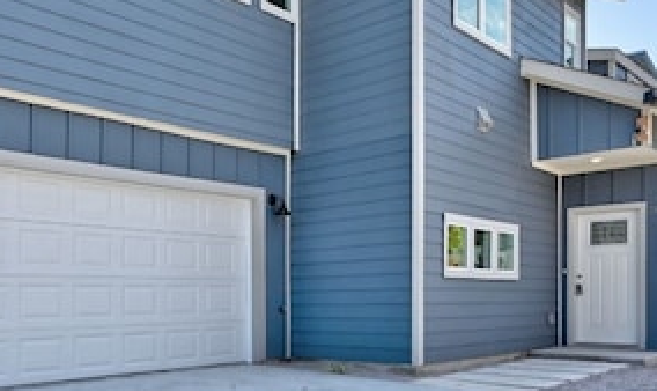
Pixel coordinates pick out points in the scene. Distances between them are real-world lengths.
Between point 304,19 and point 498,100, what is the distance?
8.95 ft

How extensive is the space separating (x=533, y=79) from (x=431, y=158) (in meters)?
2.74

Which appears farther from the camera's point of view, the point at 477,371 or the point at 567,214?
the point at 567,214

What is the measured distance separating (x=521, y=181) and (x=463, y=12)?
2.41 metres

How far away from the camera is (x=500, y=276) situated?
10216mm

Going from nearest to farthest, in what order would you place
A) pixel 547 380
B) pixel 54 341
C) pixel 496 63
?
pixel 54 341 < pixel 547 380 < pixel 496 63

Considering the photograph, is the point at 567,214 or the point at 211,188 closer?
the point at 211,188

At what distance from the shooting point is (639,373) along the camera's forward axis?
30.4ft

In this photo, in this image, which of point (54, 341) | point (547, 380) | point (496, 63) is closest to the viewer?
point (54, 341)

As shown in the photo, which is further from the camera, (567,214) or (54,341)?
(567,214)

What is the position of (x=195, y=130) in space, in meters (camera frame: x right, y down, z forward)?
(-1.44, -0.70, 8.28)

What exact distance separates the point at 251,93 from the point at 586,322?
5.91m

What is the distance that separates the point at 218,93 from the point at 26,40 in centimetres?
248

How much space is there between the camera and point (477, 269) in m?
9.76

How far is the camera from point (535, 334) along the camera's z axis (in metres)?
11.0

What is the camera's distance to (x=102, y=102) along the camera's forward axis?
7220mm

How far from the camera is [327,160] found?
9453mm

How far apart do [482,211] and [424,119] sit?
167 cm

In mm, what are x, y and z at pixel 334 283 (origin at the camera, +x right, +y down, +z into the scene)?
(44, 1018, 9233)

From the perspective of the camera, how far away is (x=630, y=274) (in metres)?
11.1

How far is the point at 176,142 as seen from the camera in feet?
26.9

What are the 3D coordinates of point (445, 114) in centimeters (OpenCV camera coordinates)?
(132, -94, 921)

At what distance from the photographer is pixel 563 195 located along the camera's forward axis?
11691 mm
